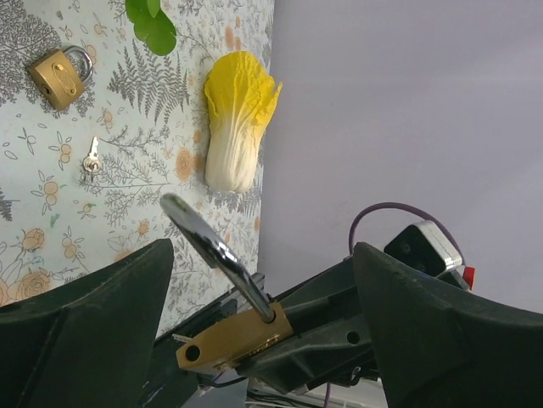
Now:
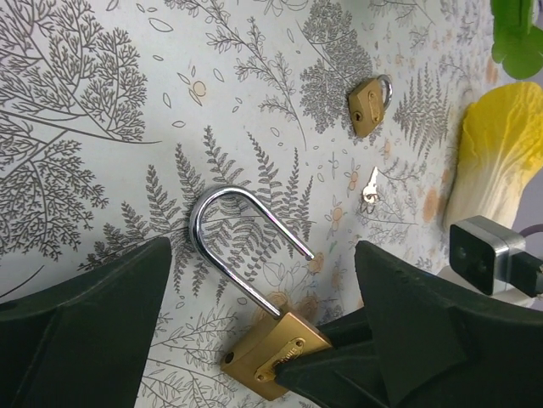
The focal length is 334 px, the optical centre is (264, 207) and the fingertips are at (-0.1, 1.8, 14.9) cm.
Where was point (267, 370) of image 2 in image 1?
out of view
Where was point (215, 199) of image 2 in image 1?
out of view
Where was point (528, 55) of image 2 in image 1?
[164, 35]
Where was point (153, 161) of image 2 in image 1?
out of view
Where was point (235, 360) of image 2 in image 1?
out of view
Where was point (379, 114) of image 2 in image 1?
[75, 86]
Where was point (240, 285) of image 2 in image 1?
out of view
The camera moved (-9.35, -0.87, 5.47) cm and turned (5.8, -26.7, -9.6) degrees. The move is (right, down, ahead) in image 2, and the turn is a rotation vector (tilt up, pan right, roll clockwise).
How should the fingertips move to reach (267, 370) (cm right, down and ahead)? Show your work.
Match in image 1: out of view, so can't triangulate
Estimated depth ~ 20.5 cm
Right of the camera = (x - centre x) * depth / focal length = (267 - 264) * 20.5 / 334 = 0.2 cm
Down from the camera = (y - centre y) * depth / focal length = (370 - 207) * 20.5 / 334 = 10.0 cm
Offset = (right, down, depth) - fingertips = (0.2, 10.0, 20.5) - (-0.1, 1.8, 14.9) = (0.3, 8.2, 5.6) cm
Between the fingers? no
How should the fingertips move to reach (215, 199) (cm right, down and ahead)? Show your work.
Match in image 1: out of view, so can't triangulate
Estimated depth ~ 18.2 cm
Right of the camera = (x - centre x) * depth / focal length = (215 - 264) * 18.2 / 334 = -2.7 cm
Down from the camera = (y - centre y) * depth / focal length = (199 - 207) * 18.2 / 334 = -0.4 cm
Offset = (right, down, depth) - fingertips = (-2.7, -0.4, 18.2) - (-0.1, 1.8, 14.9) = (-2.6, -2.2, 3.3) cm
Between the fingers? no
